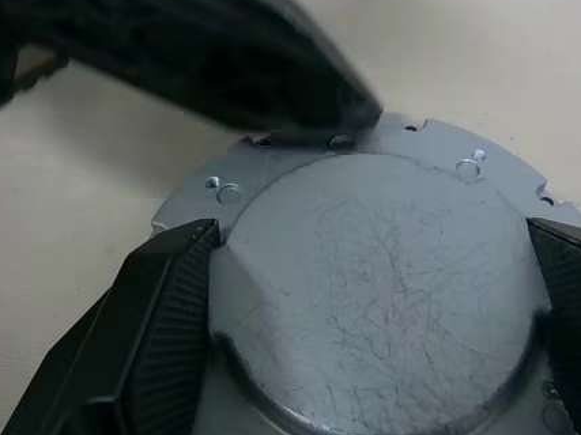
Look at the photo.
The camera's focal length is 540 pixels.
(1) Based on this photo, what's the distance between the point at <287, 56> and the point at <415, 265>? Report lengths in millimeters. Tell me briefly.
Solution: The point at <287, 56> and the point at <415, 265> sit about 45 mm from each other.
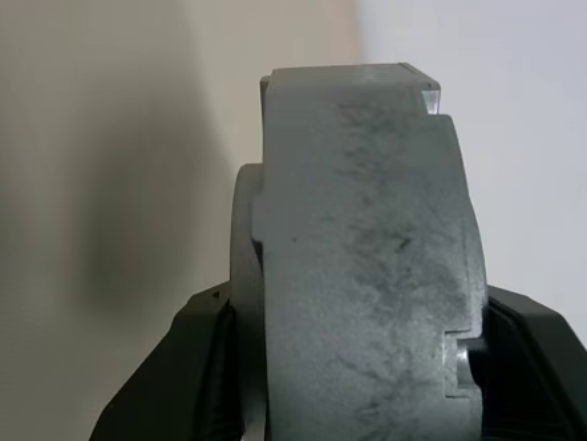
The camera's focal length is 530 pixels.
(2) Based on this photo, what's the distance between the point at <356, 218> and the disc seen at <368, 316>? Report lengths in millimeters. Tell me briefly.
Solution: The point at <356, 218> and the disc seen at <368, 316> sit about 14 mm from each other.
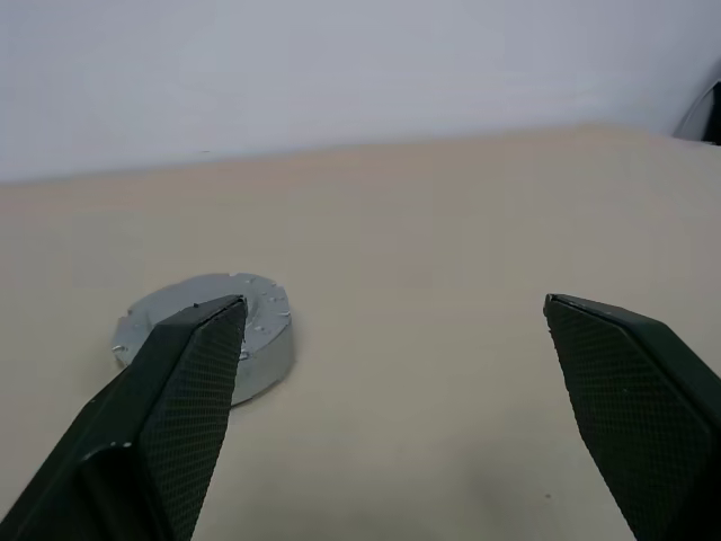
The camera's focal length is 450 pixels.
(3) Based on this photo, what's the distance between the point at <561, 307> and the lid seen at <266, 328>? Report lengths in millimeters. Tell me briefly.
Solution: The point at <561, 307> and the lid seen at <266, 328> sit about 142 mm from each other.
